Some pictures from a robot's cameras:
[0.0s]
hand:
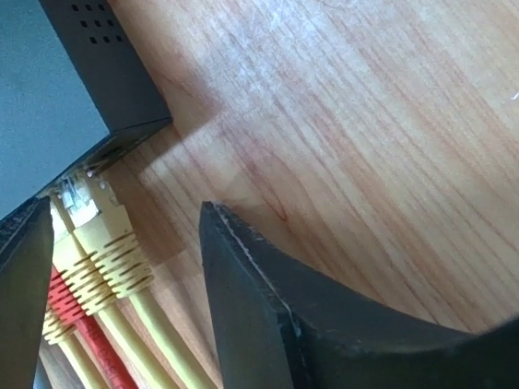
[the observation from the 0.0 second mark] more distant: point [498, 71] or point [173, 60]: Point [173, 60]
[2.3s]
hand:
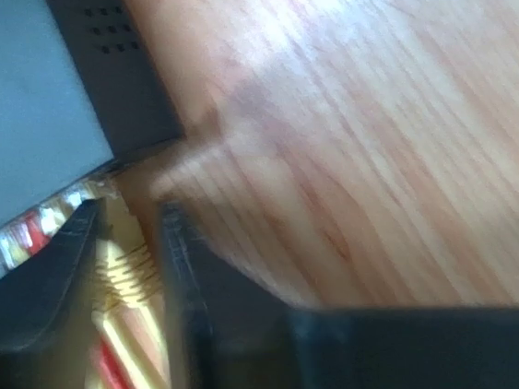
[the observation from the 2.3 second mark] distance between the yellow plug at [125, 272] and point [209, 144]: 41 mm
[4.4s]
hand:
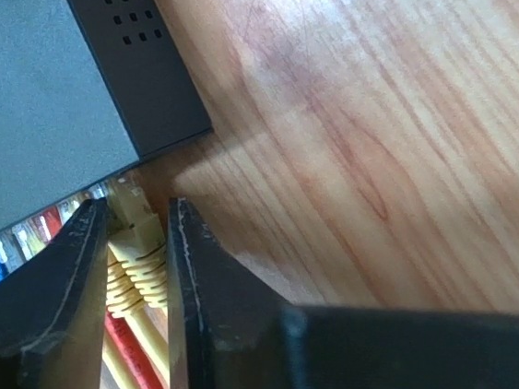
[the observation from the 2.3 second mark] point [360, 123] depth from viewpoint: 120 mm
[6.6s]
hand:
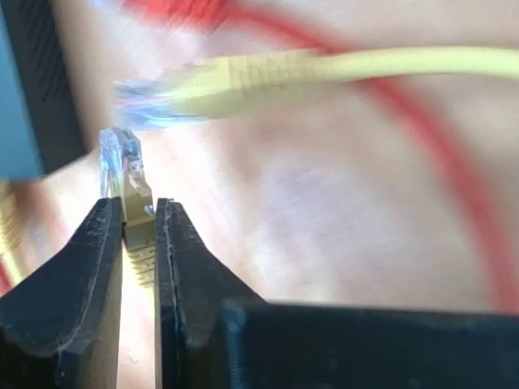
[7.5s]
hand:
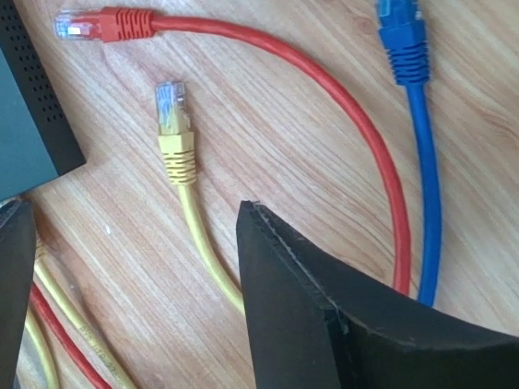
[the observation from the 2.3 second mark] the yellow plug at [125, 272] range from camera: 152 mm
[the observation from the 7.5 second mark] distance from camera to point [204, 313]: 281 mm
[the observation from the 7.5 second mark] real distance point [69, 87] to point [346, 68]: 122 mm
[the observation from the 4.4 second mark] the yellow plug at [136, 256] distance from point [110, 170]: 28 mm
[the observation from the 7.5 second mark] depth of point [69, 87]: 262 mm
